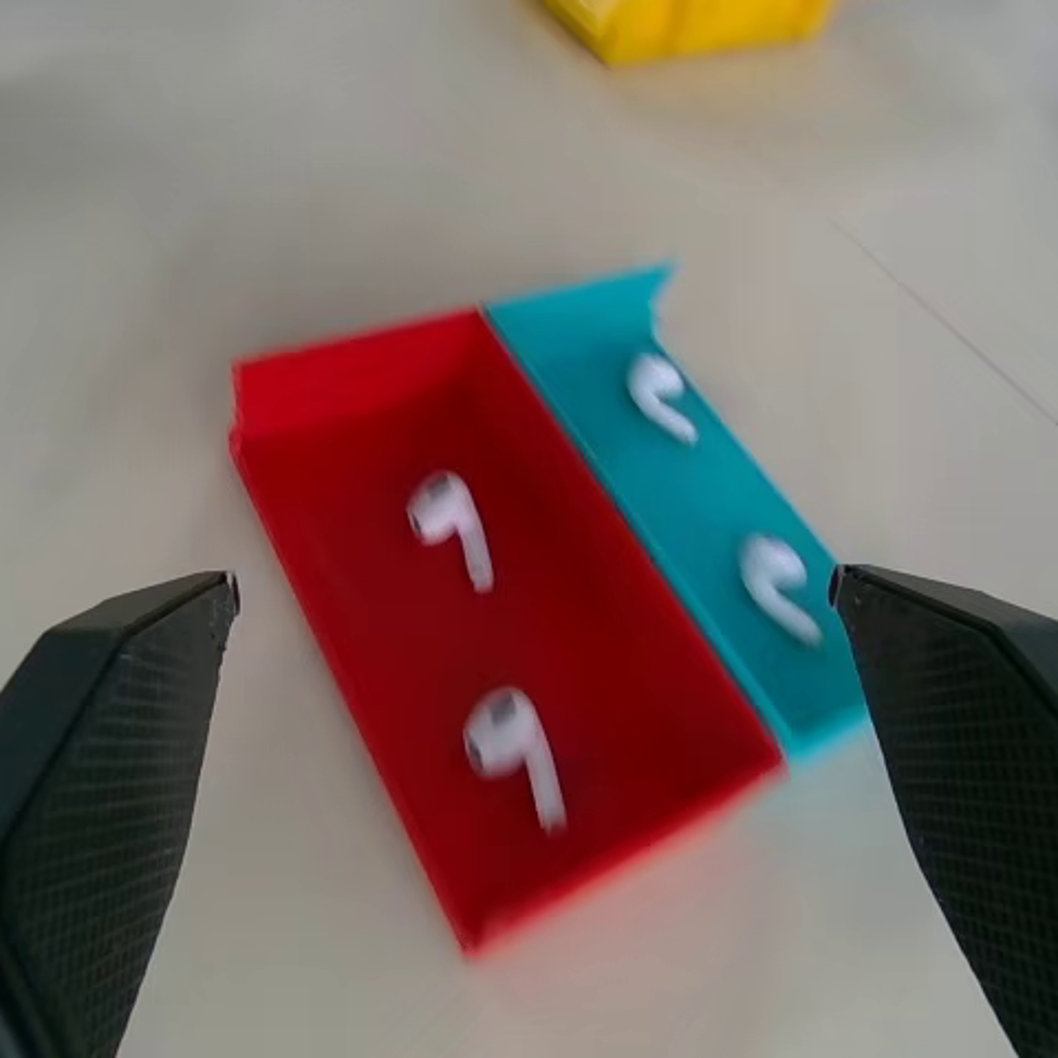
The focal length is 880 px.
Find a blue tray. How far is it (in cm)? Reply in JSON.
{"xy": [693, 501], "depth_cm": 28.7}
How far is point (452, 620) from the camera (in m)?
0.249
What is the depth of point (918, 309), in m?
0.393
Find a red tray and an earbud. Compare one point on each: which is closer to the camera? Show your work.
Red tray: pixel (344, 556), depth: about 25.4 cm
Earbud: pixel (505, 739), depth: about 21.7 cm
Comparison: 21.7 < 25.4
Closer to the camera: earbud
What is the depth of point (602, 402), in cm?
30.4
